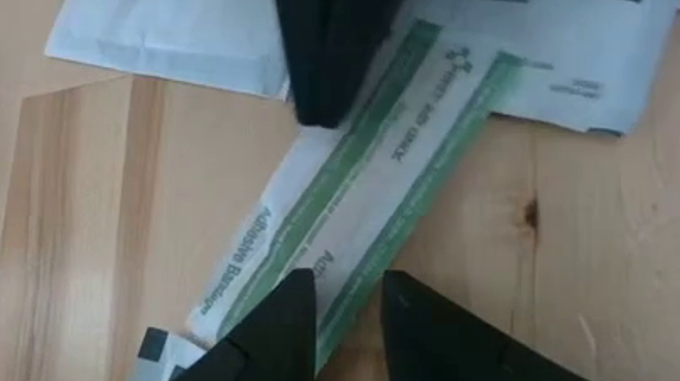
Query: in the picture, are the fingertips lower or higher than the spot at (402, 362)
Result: The fingertips are higher in the picture.
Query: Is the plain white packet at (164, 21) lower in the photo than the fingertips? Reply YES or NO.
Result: NO.
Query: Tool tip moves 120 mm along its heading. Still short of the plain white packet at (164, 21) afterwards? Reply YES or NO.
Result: NO.
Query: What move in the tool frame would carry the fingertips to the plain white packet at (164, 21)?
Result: Shift 4.9 cm left, 4.8 cm up and 6.0 cm forward.
